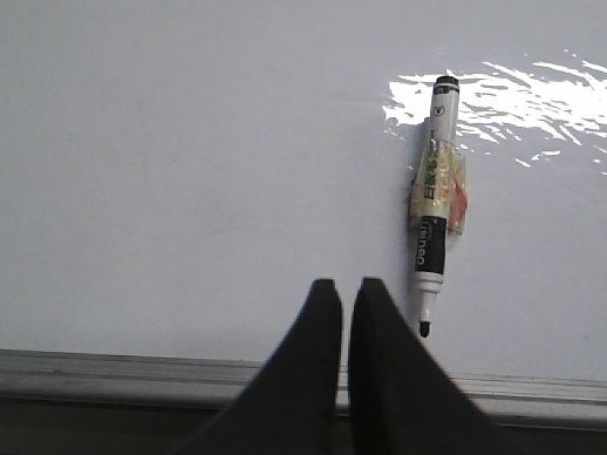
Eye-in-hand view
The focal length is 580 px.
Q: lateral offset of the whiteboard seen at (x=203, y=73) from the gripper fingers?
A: 3.2in left.
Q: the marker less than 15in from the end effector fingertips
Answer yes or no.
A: Yes.
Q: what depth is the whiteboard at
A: 13.5in.
